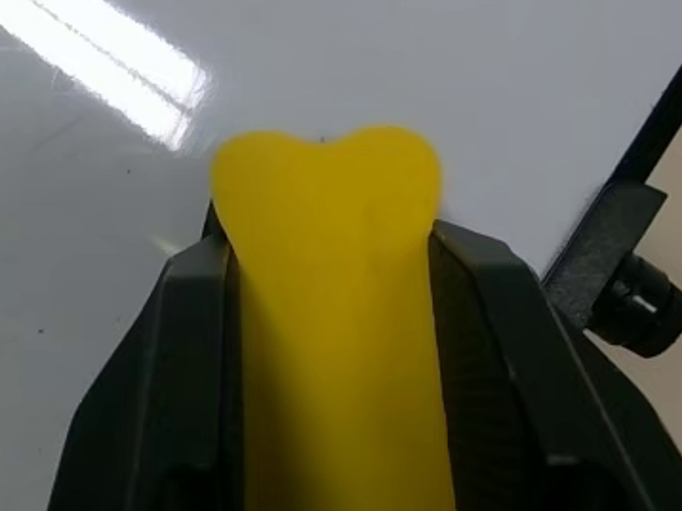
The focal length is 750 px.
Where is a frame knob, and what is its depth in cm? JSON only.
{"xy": [642, 298], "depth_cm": 10.8}
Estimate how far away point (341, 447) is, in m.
0.086
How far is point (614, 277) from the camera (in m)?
0.108
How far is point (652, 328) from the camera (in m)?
0.109
